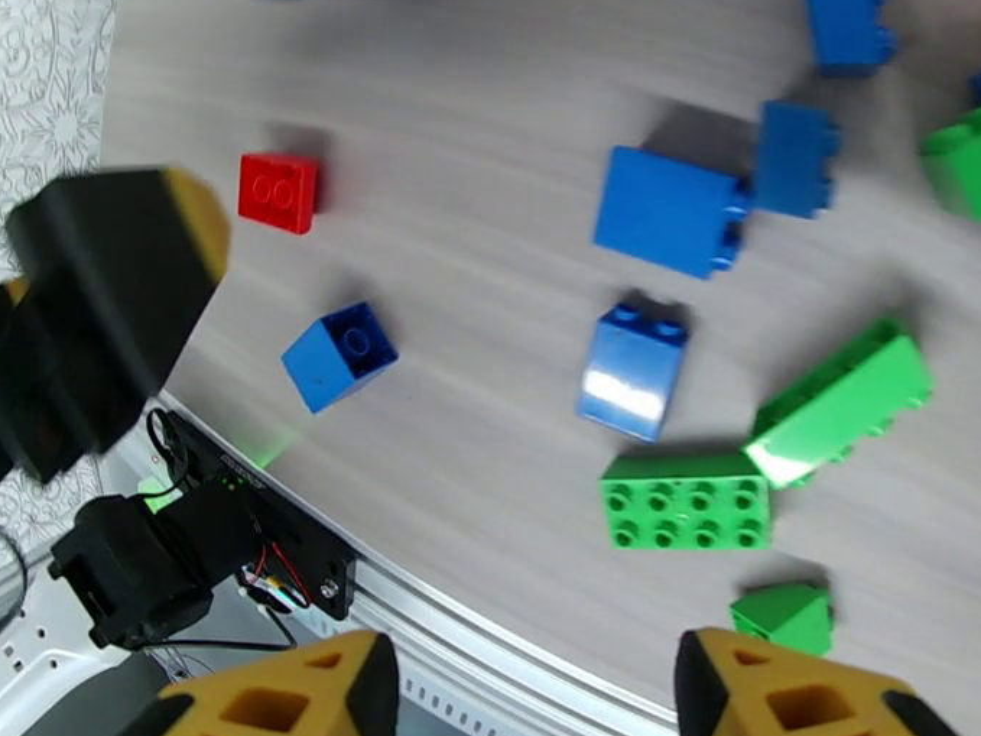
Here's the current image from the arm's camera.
Keeping the long green brick seen at (840, 402) visible while masking the flat green eight-stud brick seen at (685, 499), from which side of the image should a card slide in: right or left? Answer: left
If this camera image were flipped horizontally twice, which side of the flat green eight-stud brick seen at (685, 499) would the long green brick seen at (840, 402) be on: right or left? Answer: right
